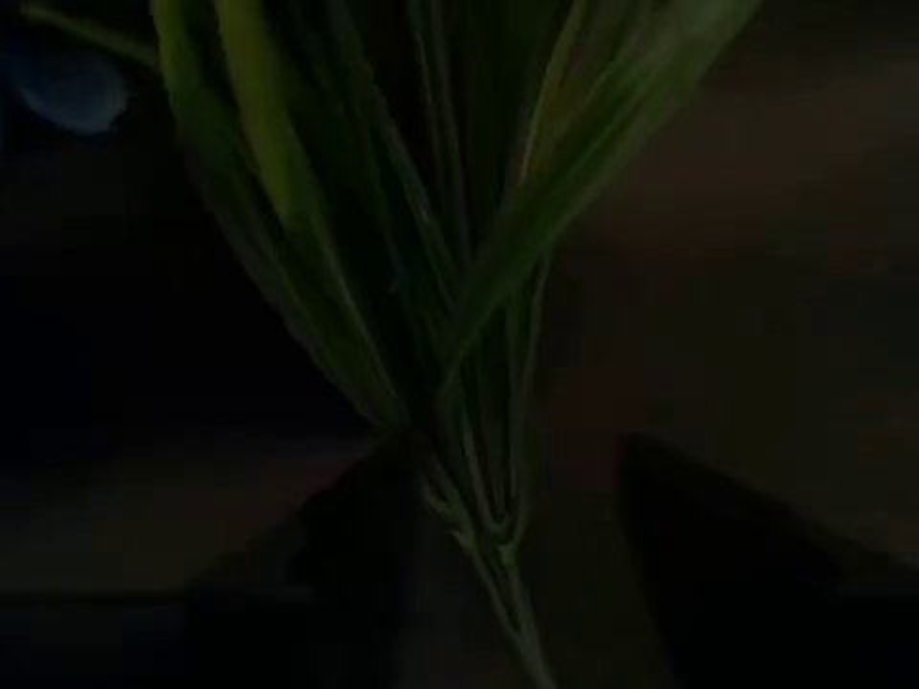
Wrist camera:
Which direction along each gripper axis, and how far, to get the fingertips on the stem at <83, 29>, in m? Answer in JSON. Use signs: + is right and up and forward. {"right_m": -0.067, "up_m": 0.069, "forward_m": 0.006}
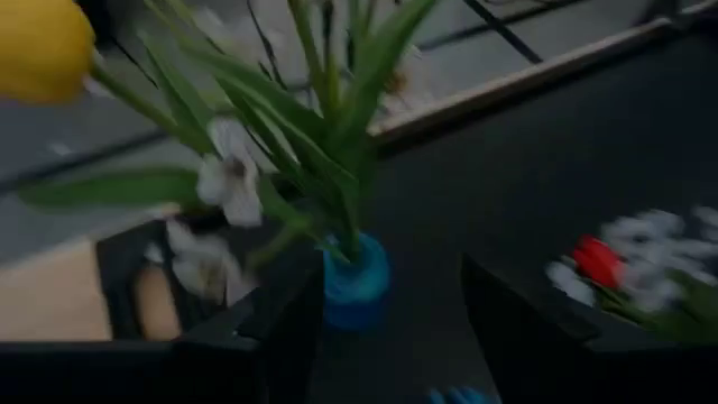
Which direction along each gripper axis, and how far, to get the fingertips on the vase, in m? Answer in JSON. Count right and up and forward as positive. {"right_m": -0.015, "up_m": -0.090, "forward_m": 0.139}
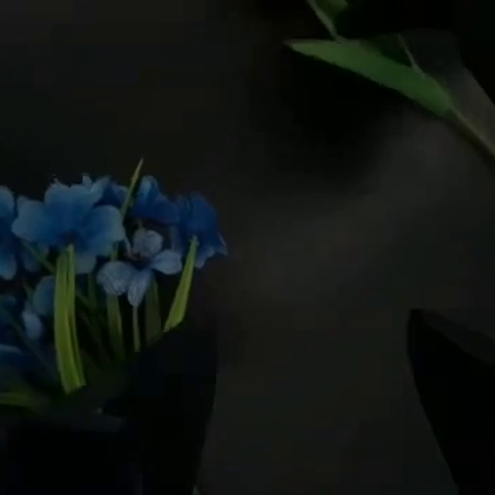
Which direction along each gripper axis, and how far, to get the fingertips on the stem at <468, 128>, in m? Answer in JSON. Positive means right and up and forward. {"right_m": 0.109, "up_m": 0.033, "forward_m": 0.187}
